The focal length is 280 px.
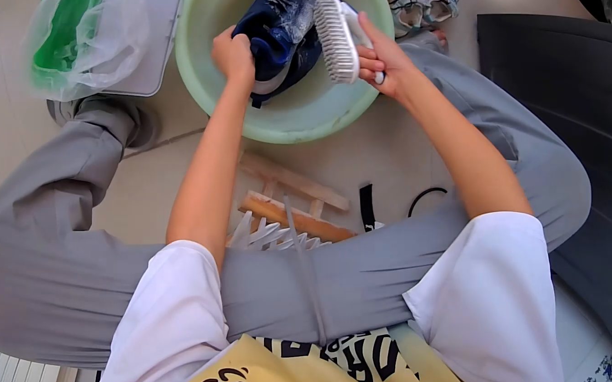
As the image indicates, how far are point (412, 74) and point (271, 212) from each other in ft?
0.87

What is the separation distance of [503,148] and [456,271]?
20.2cm

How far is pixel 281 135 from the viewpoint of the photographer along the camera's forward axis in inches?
17.69

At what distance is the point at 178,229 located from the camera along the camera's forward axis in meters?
0.27

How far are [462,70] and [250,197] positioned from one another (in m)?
0.41

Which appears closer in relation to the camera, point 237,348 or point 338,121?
point 237,348

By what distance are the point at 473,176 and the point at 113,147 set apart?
47.4cm

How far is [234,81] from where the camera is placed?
343 millimetres

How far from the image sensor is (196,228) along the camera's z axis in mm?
278

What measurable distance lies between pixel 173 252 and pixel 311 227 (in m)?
0.23

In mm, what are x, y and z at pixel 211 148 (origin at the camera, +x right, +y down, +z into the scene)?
(-111, -50, 316)

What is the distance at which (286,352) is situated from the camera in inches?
8.25

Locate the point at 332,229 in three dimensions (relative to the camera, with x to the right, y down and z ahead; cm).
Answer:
(4.2, 6.1, 43.6)

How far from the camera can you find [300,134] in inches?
17.91

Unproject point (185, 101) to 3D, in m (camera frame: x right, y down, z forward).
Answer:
(-0.233, -0.173, 0.487)

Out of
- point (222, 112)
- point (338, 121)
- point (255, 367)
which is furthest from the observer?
point (338, 121)

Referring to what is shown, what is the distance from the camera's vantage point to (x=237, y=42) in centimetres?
34.8

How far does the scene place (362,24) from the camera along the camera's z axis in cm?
31.0

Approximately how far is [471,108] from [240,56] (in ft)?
1.12

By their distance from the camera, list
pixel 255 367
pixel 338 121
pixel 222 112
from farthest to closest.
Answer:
pixel 338 121 > pixel 222 112 > pixel 255 367

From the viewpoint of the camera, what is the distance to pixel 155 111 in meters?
0.46

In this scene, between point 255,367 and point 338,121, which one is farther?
point 338,121
